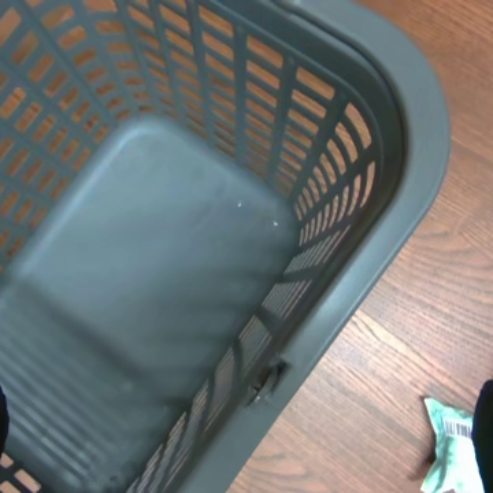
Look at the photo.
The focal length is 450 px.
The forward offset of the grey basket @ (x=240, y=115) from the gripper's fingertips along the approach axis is 294 mm.
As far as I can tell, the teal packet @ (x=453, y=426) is 90 mm from the camera.
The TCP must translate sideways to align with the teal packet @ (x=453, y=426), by 46 mm to the right.
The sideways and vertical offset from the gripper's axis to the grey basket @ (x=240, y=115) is 7 mm to the right and 11 mm up.
